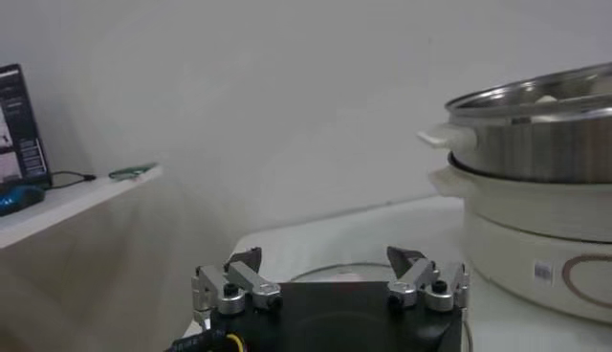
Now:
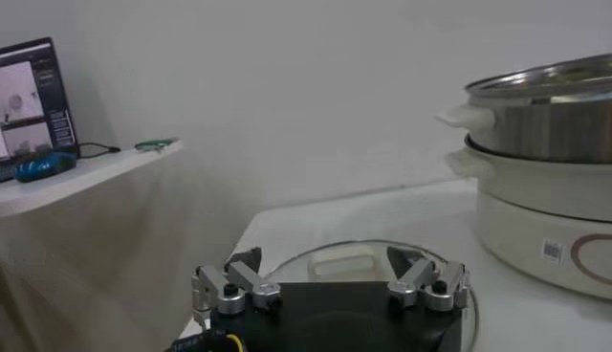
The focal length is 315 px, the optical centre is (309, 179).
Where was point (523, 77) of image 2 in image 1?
[502, 92]
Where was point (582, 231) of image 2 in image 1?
[572, 252]
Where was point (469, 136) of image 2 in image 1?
[452, 154]
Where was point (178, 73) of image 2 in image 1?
[155, 96]
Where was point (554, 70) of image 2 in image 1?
[531, 84]
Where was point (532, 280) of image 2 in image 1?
[524, 302]
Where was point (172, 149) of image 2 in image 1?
[150, 176]
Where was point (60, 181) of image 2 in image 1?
[22, 219]
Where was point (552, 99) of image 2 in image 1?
[532, 119]
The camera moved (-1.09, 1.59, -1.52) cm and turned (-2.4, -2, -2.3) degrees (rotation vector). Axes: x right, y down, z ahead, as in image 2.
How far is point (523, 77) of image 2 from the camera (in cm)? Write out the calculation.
Match in image 1: (502, 92)
Lens distortion: small
Without the rotation = (502, 92) rotated by (2.4, 2, 2.3) degrees = (524, 84)
Parallax in y = 84 − 77 = 7 px, too small to triangulate
Depth by eye ≈ 47.4 cm
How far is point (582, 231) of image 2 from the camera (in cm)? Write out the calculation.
Match in image 1: (572, 252)
Lens distortion: small
Without the rotation = (572, 252) rotated by (2.4, 2, 2.3) degrees = (586, 251)
Parallax in y = 251 − 231 = 20 px
Pixels from centre = 251 − 179 = 72 px
Depth = (focal length × move down − pixels from centre × move ahead) ÷ parallax = (315 × 1.59 − 72 × (-1.52)) ÷ 20 = (500.85 − (-109.44)) ÷ 20 = 610.29 ÷ 20 = 30.5 cm
